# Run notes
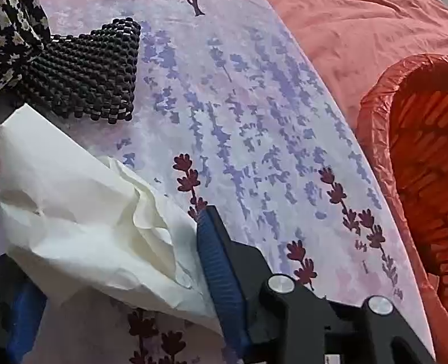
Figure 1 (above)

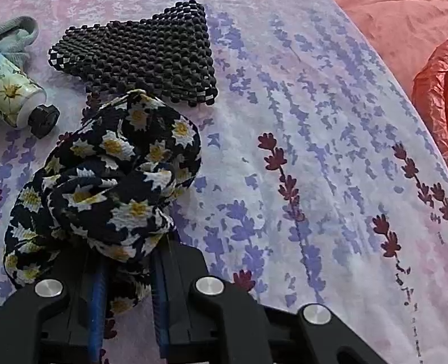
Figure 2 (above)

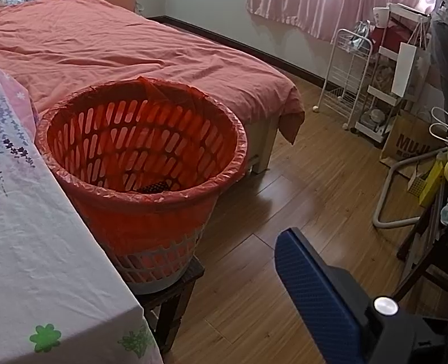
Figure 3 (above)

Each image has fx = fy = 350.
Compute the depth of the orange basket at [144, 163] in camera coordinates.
Roughly 57.4 cm.
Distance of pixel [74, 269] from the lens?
Roughly 23.6 cm.
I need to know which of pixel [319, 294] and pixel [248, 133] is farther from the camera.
Pixel [248, 133].
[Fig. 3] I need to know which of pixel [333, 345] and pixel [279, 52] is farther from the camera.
Pixel [279, 52].
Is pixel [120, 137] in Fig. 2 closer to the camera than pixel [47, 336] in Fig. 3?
Yep.
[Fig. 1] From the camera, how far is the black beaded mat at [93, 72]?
Roughly 15.4 cm.
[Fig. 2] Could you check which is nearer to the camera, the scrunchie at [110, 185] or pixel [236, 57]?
The scrunchie at [110, 185].
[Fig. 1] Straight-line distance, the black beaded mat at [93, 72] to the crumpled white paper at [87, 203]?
Roughly 9.2 cm.
